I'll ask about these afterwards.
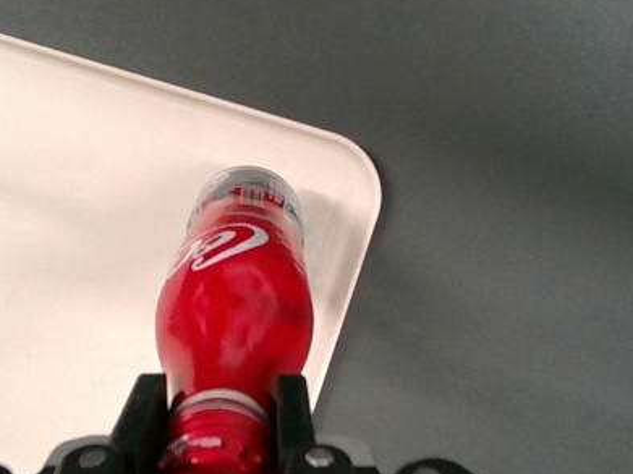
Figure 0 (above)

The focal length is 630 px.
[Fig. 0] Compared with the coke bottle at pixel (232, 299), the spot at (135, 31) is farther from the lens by 17.8 cm.
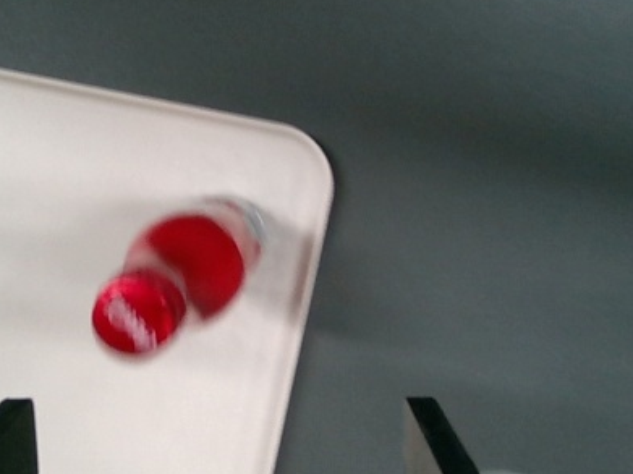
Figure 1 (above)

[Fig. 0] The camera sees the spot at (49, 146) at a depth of 35.7 cm.
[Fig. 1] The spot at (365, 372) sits 39.5 cm from the camera.
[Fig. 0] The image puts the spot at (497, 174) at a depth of 35.4 cm.
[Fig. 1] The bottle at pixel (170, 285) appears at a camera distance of 23.6 cm.
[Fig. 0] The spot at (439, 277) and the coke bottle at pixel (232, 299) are 21.4 cm apart.
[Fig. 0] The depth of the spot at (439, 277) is 36.2 cm.
